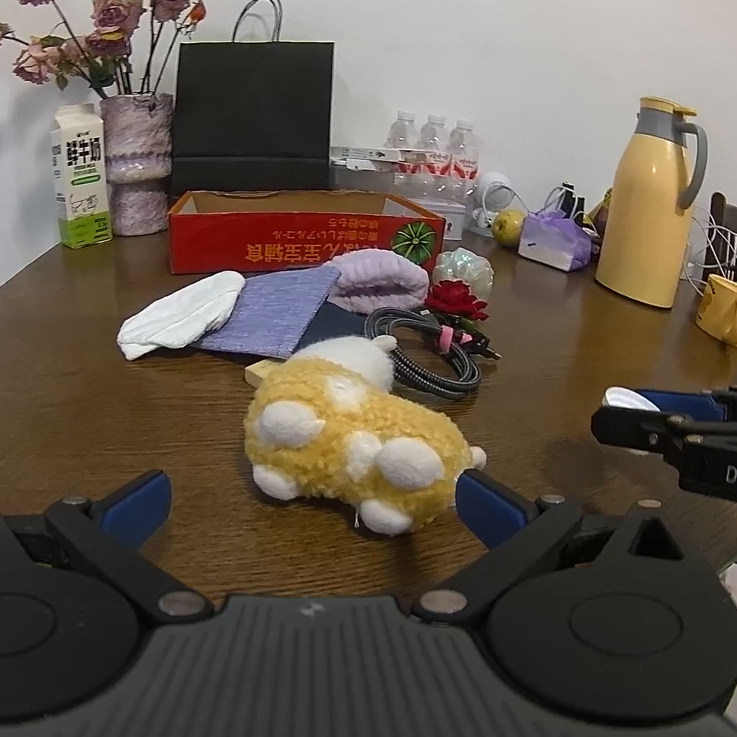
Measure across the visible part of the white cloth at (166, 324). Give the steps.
Actual size ~ 10.4 cm
Edge pixels: (119, 347), (240, 290)
Apparent size = sqrt((240 - 119)**2 + (347 - 290)**2) = 134 px
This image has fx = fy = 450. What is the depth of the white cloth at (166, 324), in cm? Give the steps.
Depth = focal length * actual size / apparent size = 450 * 10.4 / 134 = 34.9 cm
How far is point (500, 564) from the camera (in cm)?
7.0
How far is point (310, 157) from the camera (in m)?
0.668
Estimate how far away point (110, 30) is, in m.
0.442
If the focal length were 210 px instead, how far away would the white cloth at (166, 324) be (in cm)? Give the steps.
Depth = focal length * actual size / apparent size = 210 * 10.4 / 134 = 16.3 cm
